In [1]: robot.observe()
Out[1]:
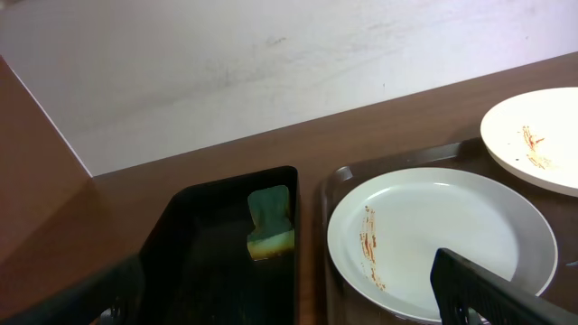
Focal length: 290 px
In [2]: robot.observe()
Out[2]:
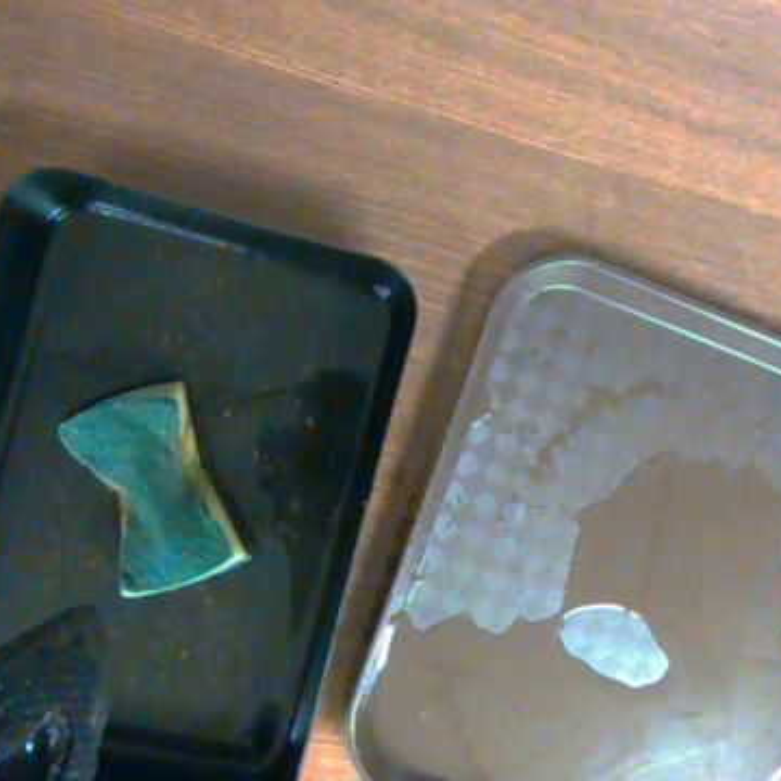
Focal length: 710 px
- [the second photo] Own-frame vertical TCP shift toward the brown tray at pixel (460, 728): down
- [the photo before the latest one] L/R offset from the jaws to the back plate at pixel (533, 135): 0.29 m right
